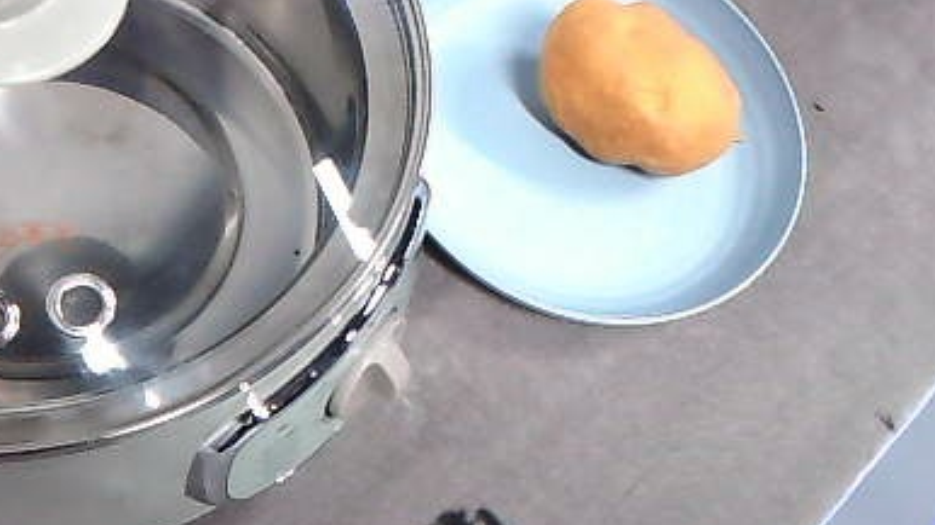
> Should I advise someone starting from the potato to search to the right in the image for the lid?
No
> Would a depth camera at this viewpoint give the steamer a lesser depth reading than the potato?
Yes
> Would choosing the lid be an error if the request was for whichever of the lid and the potato is further left in the image?
No
> To shove the steamer toward the middle of the image, which side of it do you press on, right or left?
Left
> When adding a border on one side to centre the steamer, which side gets the border, right or left?
Left
> A horizontal line sweeps down the photo from the top edge. Which of the potato or the steamer does it touch first?
The potato
